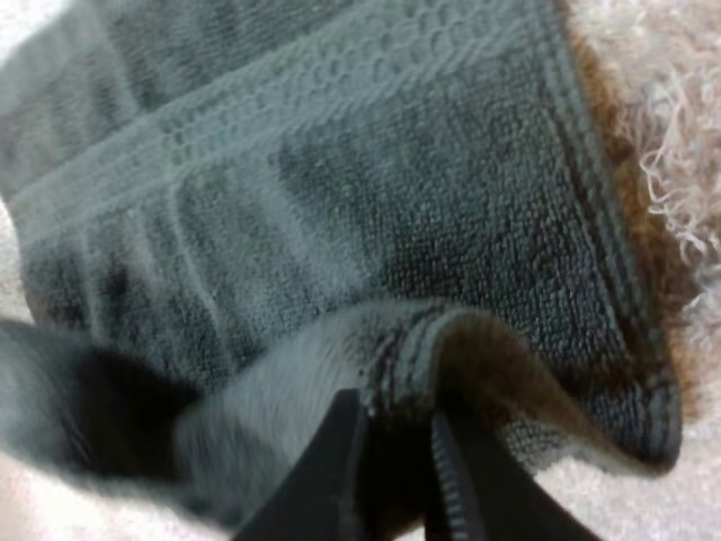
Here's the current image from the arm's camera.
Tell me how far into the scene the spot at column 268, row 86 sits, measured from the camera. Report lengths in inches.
6.3 in
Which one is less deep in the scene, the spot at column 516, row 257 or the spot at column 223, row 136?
The spot at column 516, row 257
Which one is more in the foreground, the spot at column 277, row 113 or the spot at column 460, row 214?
The spot at column 460, row 214
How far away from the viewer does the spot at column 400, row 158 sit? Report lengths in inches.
5.5 in
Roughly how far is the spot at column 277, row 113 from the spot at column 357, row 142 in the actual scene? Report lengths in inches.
1.0 in
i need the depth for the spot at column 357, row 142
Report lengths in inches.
5.7 in
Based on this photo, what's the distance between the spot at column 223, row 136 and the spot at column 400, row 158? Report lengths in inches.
2.0 in
